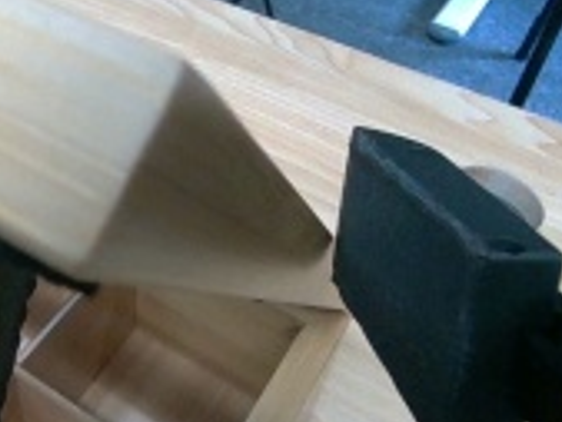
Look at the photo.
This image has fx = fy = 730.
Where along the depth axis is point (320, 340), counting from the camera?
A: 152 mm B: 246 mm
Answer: B: 246 mm
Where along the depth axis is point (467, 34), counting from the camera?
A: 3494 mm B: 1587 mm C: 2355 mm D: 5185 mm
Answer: B: 1587 mm
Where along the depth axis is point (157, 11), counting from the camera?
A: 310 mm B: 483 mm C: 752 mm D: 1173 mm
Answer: B: 483 mm
